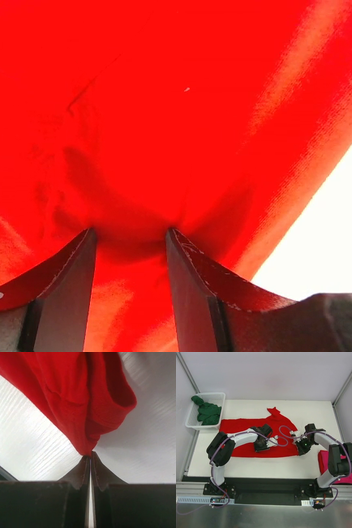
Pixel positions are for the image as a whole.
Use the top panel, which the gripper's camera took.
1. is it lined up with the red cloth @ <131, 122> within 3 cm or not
No.
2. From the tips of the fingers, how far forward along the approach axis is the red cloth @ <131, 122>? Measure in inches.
0.6
